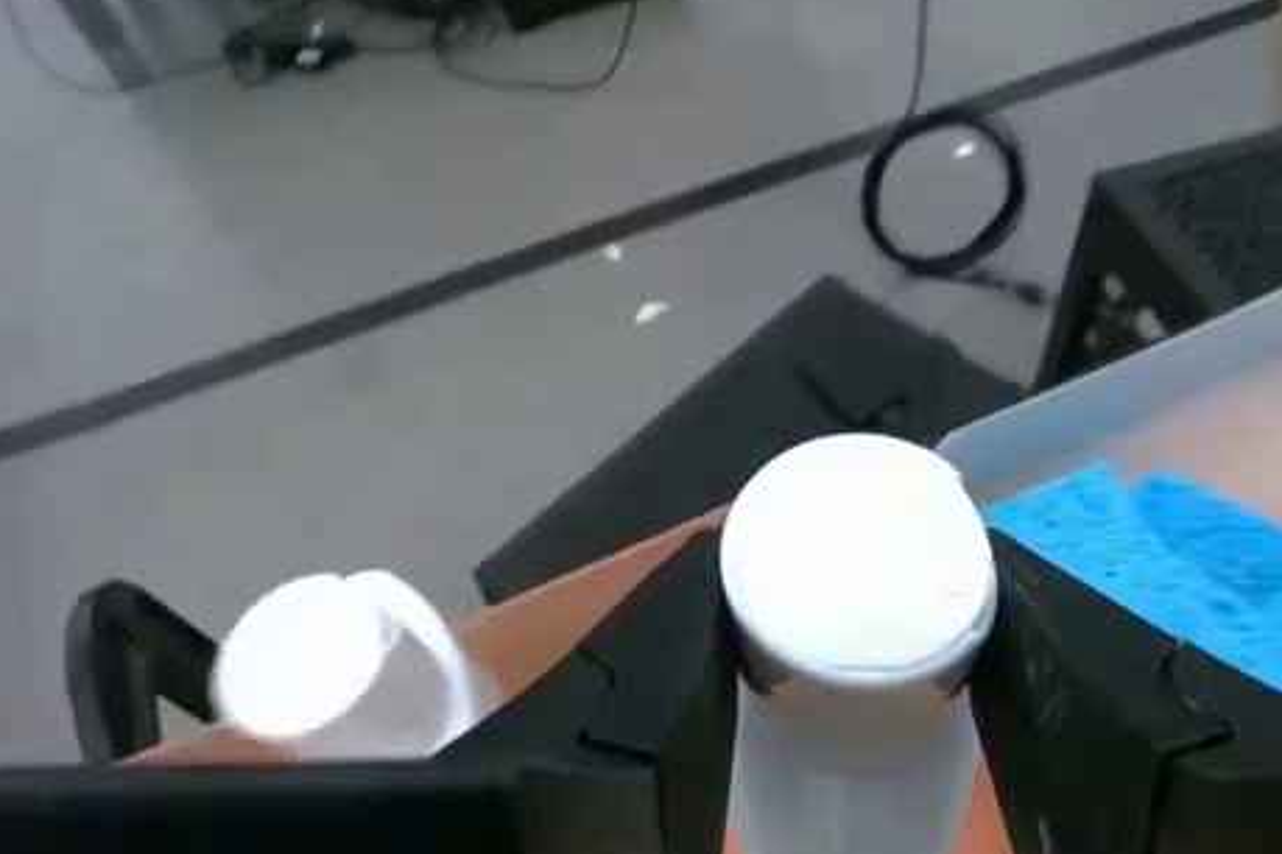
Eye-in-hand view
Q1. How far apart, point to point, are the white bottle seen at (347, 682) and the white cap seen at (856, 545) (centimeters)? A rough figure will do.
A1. 9

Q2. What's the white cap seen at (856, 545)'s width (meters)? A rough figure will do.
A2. 0.03

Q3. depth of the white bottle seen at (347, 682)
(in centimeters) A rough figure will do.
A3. 14

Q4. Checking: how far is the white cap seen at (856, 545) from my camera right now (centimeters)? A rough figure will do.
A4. 9

